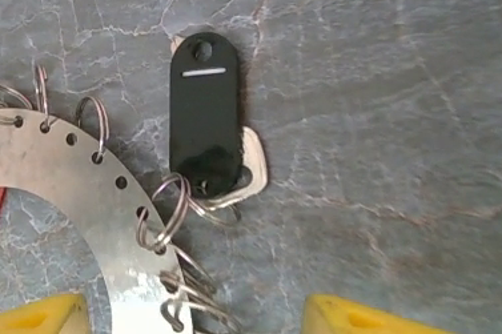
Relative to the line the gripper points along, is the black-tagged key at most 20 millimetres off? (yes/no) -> Yes.
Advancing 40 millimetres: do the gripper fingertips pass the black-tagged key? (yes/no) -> No.
